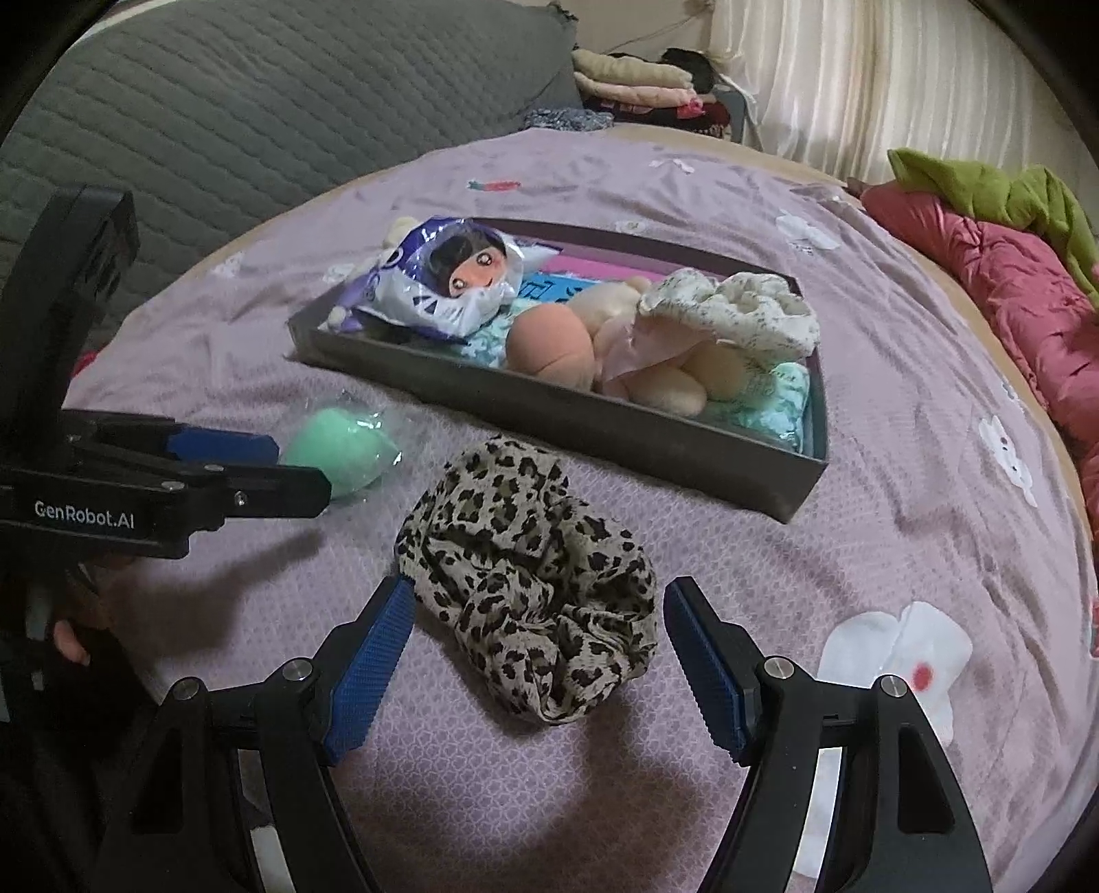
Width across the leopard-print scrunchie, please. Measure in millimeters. ~62 millimetres.
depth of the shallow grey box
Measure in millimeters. ~177 millimetres.
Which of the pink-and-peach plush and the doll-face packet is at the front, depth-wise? The pink-and-peach plush.
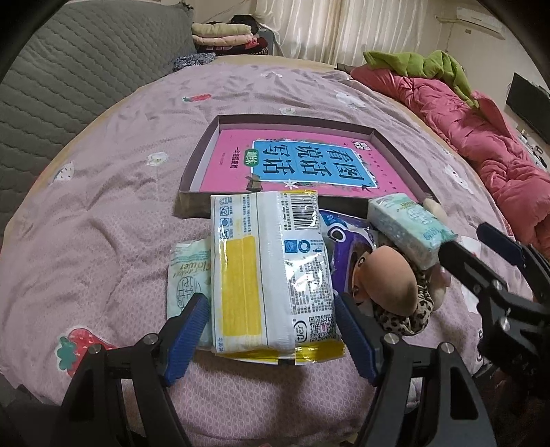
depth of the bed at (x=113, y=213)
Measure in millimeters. ~188 millimetres.
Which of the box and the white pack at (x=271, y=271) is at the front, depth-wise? The white pack.
